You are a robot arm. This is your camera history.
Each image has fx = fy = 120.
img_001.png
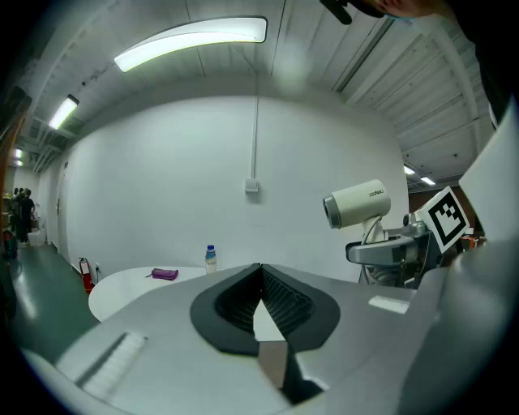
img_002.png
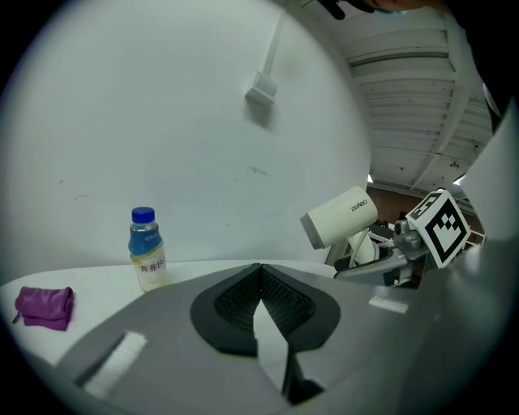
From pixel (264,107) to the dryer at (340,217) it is 41.7 cm.
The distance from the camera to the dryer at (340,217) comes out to 16.1 cm.
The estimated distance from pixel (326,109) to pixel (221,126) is 64.9 cm.
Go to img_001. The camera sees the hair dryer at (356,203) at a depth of 17.2 cm.
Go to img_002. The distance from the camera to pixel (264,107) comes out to 35.3 cm.
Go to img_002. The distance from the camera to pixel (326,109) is 55.1 cm.
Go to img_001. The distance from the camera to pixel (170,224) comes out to 77.5 cm.
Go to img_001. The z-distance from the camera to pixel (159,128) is 82.1 cm.
